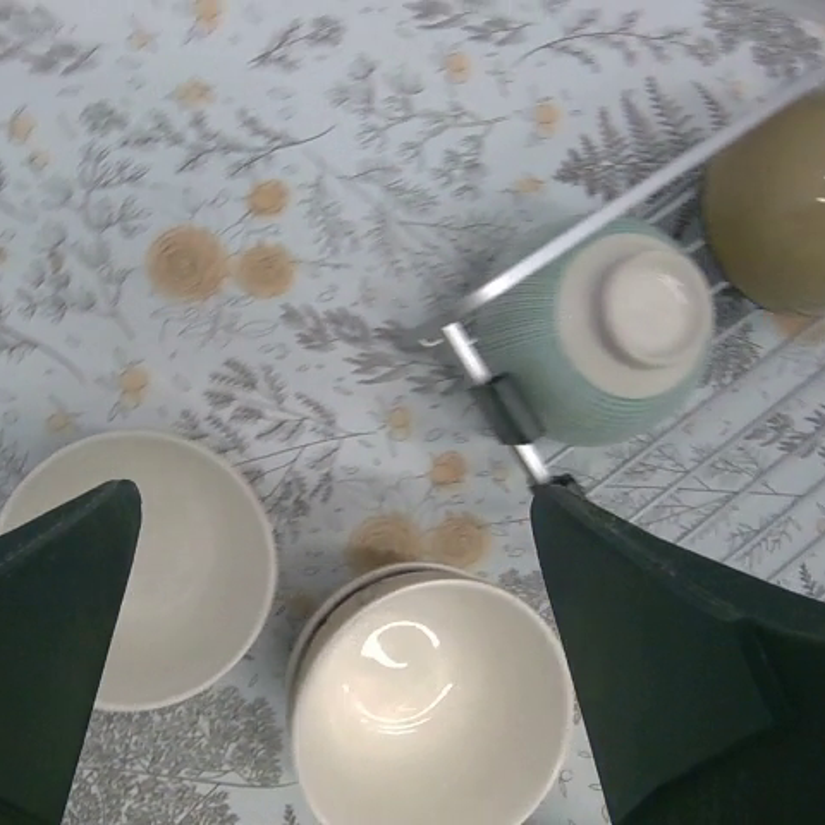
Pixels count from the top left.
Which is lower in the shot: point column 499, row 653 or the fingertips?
point column 499, row 653
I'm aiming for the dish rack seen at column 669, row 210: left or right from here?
right
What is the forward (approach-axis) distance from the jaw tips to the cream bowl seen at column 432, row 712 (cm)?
1.6
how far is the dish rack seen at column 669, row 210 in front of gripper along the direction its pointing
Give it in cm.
26.0
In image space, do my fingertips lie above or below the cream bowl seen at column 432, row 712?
above
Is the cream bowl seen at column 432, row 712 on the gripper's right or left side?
right
